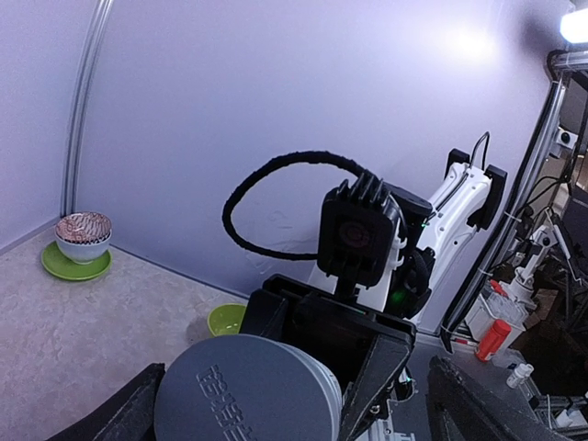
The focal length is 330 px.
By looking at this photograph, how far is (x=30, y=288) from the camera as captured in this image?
434 mm

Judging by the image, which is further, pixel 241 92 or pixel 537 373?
pixel 537 373

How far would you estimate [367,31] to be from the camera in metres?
0.550

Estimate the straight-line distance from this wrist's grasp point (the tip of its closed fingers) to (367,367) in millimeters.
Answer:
64

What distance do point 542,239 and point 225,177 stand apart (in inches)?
31.32

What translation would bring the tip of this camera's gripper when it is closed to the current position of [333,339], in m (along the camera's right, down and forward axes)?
(0.021, 0.017, 0.082)

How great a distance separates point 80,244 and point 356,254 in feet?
1.782

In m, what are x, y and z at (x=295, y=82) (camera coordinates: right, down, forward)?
(0.000, -0.271, 0.596)

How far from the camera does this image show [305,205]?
0.676 metres

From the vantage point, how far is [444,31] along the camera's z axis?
0.532 m

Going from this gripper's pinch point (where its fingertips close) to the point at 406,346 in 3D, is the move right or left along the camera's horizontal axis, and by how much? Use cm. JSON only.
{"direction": "right", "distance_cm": 5.8}

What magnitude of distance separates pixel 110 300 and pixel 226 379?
538 millimetres

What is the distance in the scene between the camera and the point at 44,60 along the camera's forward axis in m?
0.458

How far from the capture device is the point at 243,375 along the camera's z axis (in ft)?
0.253

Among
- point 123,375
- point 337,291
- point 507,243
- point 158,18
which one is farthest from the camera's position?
point 507,243

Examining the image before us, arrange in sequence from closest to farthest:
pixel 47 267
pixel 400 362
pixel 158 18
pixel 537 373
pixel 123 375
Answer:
pixel 400 362 < pixel 123 375 < pixel 47 267 < pixel 158 18 < pixel 537 373

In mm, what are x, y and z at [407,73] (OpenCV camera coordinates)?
(221, -290, 570)

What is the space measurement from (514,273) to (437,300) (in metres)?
0.730

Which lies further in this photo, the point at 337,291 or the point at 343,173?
the point at 343,173

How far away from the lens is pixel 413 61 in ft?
1.838

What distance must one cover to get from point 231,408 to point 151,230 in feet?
2.398

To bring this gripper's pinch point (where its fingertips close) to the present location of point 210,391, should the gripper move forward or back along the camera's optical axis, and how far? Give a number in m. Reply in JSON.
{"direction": "back", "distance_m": 0.017}

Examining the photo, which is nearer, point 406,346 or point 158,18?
point 406,346

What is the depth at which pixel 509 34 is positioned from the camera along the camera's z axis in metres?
0.511

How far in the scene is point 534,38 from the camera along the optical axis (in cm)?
50.3

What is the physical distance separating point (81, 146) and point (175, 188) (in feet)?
0.946

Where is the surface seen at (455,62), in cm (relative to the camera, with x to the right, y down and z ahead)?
(32.5, -32.3, 55.1)
